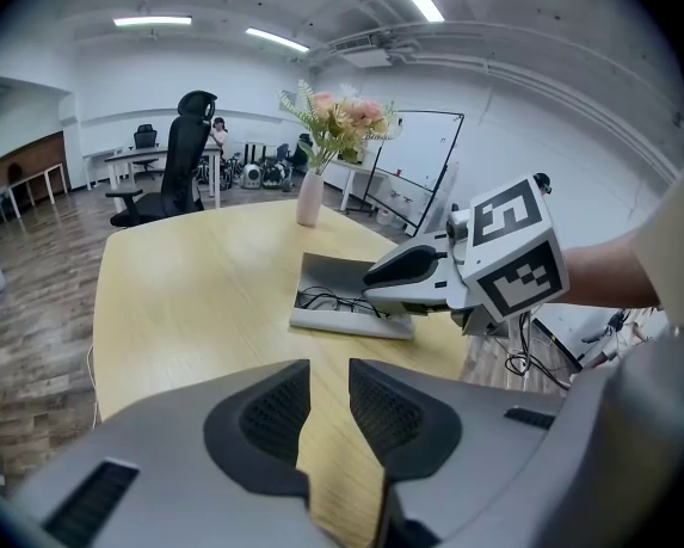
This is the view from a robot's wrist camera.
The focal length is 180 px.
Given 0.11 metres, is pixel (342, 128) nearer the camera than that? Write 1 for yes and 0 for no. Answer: 0
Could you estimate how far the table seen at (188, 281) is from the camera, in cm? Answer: Roughly 21.9 centimetres.
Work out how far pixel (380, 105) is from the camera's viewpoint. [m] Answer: That's 0.262 metres.
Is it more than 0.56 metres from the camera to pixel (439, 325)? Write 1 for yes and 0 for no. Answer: 0
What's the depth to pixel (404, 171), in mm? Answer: Roughly 2240 millimetres.
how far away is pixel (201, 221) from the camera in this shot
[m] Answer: Close to 0.349 metres.
